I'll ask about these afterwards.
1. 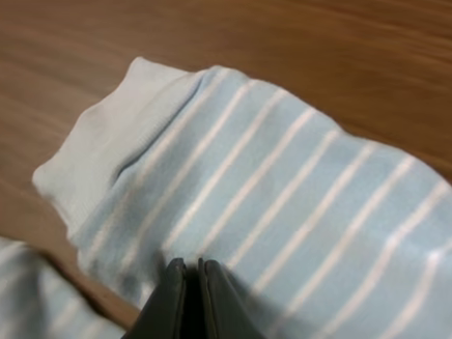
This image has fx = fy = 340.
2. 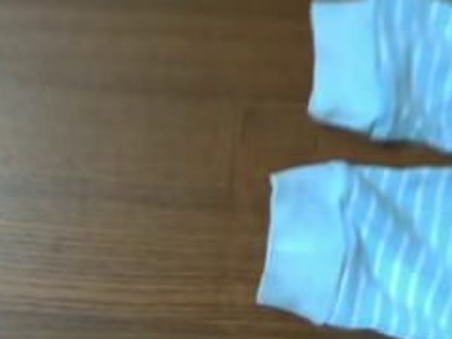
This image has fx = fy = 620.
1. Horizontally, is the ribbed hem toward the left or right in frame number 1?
left
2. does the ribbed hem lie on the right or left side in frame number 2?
right
